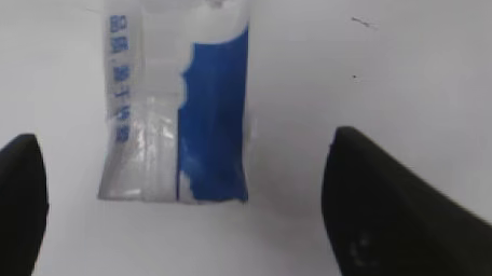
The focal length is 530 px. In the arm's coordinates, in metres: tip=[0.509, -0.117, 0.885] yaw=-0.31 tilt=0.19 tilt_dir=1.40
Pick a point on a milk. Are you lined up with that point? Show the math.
Milk: pixel (174, 68)
Spot straight below the gripper: (187, 175)
Error right in the image ≈ -0.003 m
Error up in the image ≈ 0.025 m
Image right, in the arm's axes = (cos(yaw), sin(yaw)) = (cos(-0.31), sin(-0.31)) = (0.952, -0.305)
Image up, in the arm's axes = (-sin(yaw), cos(yaw)) = (0.305, 0.952)
Move = error right × image right + error up × image up = -0.003 × (0.952, -0.305) + 0.025 × (0.305, 0.952) = (0.005, 0.025) m
Goal = tip + move = (0.509, -0.117) + (0.005, 0.025) = (0.514, -0.092) m
Distance to move = √(0.005² + 0.025²) = 0.025 m
Lined up (within 0.02 m)? 0.025 ≥ 0.02, so no
